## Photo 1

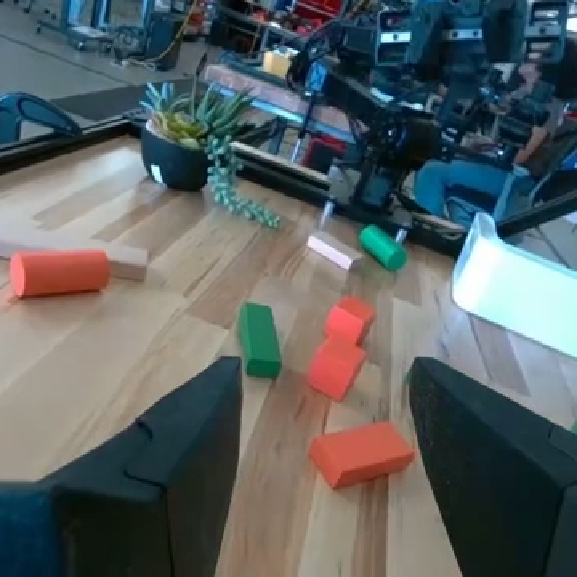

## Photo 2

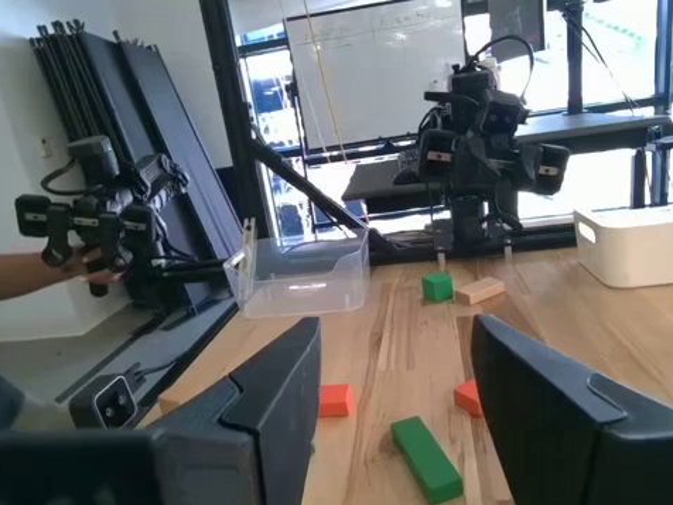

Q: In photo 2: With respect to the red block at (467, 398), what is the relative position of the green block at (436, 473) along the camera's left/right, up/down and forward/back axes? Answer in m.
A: left 0.039 / down 0.028 / back 0.078
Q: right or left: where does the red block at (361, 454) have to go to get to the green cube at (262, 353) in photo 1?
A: left
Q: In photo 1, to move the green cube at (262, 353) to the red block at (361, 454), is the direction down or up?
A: down
